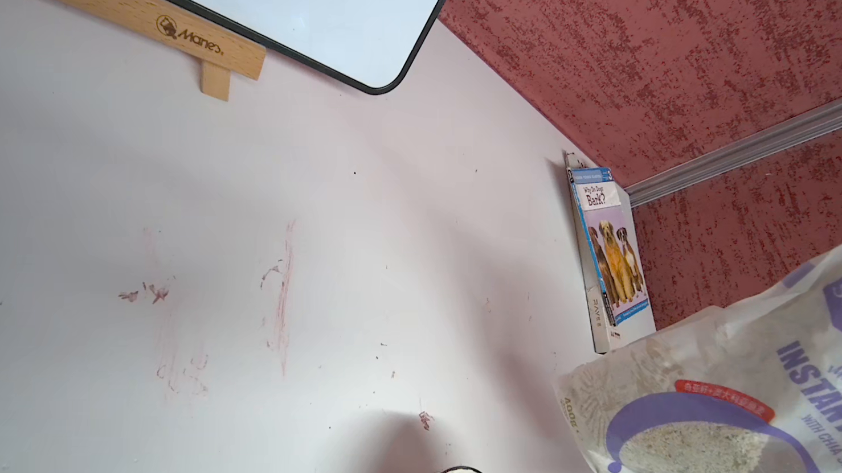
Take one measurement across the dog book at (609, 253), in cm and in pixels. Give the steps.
Actual size: about 23.2 cm
Endpoints: (592, 168), (624, 320)
Size in the image = sqrt((624 - 592)^2 + (320 - 168)^2) = 155 px
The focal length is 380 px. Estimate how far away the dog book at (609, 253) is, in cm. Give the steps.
Distance = focal length * actual size / size in the image = 380 * 23.2 / 155 = 56.9 cm
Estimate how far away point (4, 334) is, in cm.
18.8
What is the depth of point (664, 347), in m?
0.244
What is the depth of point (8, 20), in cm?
21.8
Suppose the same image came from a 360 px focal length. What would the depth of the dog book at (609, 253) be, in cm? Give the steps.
Distance = focal length * actual size / size in the image = 360 * 23.2 / 155 = 53.9 cm
